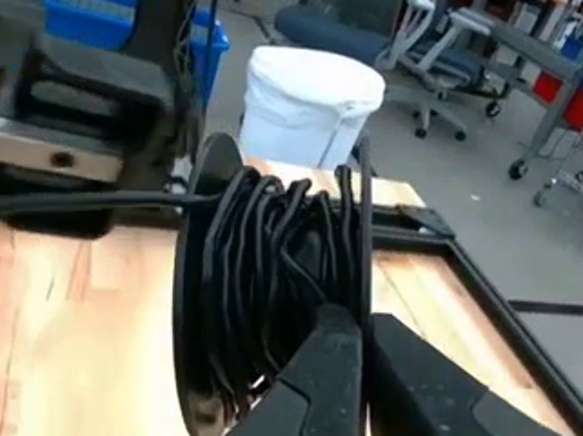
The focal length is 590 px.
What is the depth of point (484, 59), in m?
3.767
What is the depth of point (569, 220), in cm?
318.3
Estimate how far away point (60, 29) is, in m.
1.733
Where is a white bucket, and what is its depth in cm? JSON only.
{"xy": [315, 93], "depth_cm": 166.5}
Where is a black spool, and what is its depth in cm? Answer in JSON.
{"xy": [222, 358], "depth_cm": 11.9}
